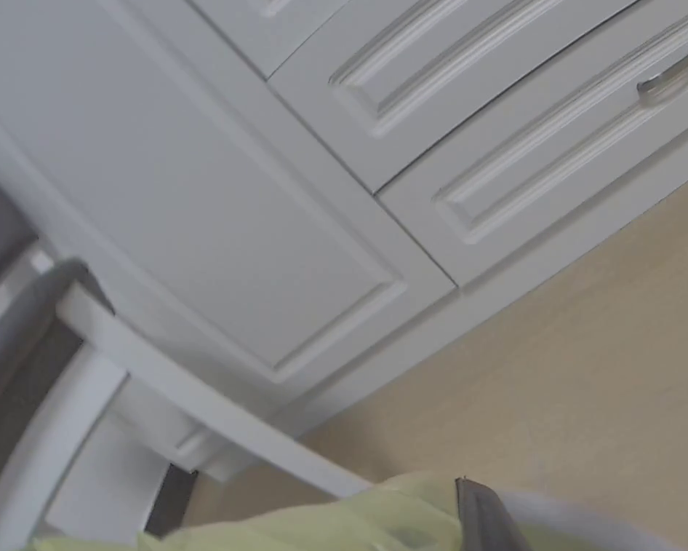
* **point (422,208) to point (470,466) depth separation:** 7.5 centimeters
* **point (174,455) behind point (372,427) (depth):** 23.9 centimeters
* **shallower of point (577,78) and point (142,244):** point (577,78)
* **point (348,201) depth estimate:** 47.4 centimeters
